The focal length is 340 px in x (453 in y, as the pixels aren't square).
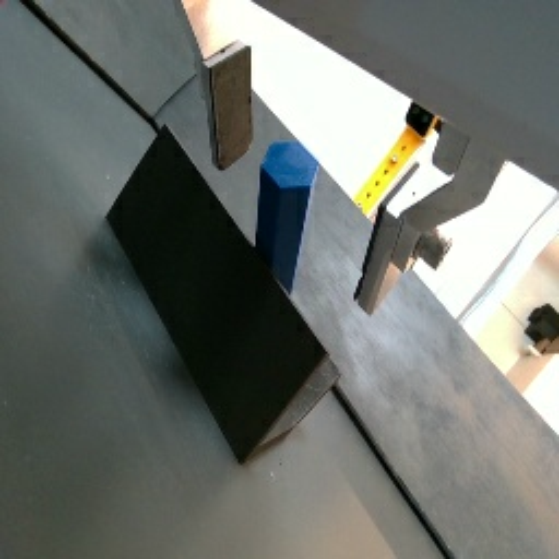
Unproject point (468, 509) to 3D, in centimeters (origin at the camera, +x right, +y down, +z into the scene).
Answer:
(18.5, 16.2, 32.1)

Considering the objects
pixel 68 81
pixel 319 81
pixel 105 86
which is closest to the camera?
pixel 68 81

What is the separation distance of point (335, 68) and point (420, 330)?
138.4cm

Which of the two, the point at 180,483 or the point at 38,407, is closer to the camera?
the point at 38,407

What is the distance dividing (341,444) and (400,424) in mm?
112

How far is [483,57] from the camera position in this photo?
0.199ft

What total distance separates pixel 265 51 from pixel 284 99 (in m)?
0.189

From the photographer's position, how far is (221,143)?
15.3 cm

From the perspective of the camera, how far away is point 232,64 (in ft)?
0.454

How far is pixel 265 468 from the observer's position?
0.150 meters

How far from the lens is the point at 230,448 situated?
13.7cm

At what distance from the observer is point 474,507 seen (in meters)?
0.323

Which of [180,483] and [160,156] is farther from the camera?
[160,156]

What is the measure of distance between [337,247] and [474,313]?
21.1 cm

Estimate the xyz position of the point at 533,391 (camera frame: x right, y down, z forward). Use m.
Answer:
(2.650, 0.839, 3.438)

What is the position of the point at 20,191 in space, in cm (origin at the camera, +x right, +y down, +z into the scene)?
(-9.8, -2.7, 13.2)

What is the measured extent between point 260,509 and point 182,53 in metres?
0.551

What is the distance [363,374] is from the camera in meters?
0.367

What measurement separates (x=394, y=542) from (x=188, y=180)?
0.211 m

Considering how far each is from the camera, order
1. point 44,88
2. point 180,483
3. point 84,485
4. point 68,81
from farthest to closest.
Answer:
1. point 68,81
2. point 44,88
3. point 180,483
4. point 84,485

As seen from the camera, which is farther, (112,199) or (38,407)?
(112,199)

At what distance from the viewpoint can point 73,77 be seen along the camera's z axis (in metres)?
0.307

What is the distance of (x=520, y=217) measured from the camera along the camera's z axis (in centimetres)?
50.0
